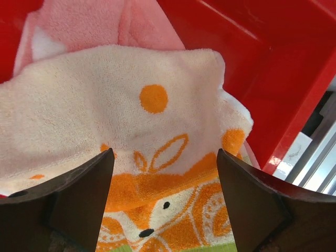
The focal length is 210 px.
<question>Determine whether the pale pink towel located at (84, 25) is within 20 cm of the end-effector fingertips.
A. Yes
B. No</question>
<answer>A</answer>
